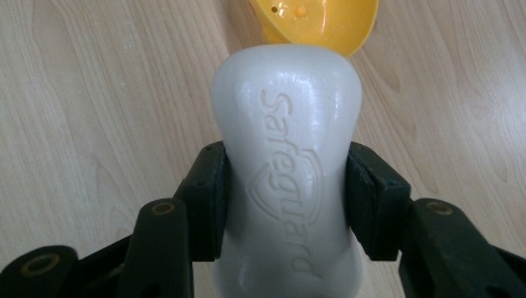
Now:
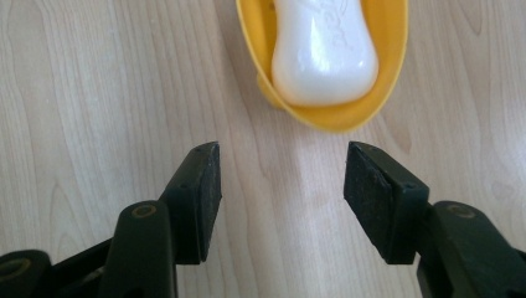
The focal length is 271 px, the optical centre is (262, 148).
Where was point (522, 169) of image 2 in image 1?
[492, 91]
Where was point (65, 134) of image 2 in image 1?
[99, 119]
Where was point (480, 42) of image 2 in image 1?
out of view
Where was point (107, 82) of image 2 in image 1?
[131, 68]
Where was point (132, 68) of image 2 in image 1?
[151, 53]
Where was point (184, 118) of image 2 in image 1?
[204, 89]
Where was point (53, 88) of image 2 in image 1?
[83, 80]
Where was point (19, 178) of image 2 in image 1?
[64, 164]
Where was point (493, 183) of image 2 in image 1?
[471, 106]
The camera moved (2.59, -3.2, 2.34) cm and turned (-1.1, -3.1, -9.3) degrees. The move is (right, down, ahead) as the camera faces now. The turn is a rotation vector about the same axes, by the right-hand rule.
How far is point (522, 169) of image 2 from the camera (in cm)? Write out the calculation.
Match in image 1: (492, 91)
Lens distortion: small
Without the rotation = (492, 91) rotated by (1.1, 3.1, 9.3) degrees = (526, 124)
Disparity in y = 124 − 169 = -45 px
Pixels from centre = 124 − 148 = -24 px
Depth = (focal length × move down − pixels from centre × move ahead) / disparity = (271 × (-3.2) − (-24) × 2.34) / (-45) = (-867.2 − (-56.16)) / (-45) = -811.04 / (-45) = 18.0 cm
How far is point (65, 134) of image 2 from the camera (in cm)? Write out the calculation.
Match in image 1: (99, 119)
Lens distortion: small
Without the rotation = (99, 119) rotated by (1.1, 3.1, 9.3) degrees = (125, 91)
Disparity in x = 125 − 65 = 60 px
Pixels from centre = 125 − 262 = -137 px
Depth = (focal length × move right − pixels from centre × move ahead) / disparity = (271 × 2.59 − (-137) × 2.34) / 60 = (701.89 − (-320.58)) / 60 = 1022.47 / 60 = 17.0 cm
